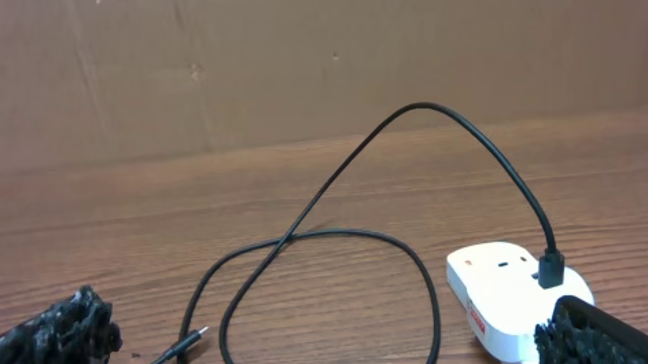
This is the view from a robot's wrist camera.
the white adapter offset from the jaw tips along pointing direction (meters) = 0.127
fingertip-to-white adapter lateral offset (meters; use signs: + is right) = 0.100
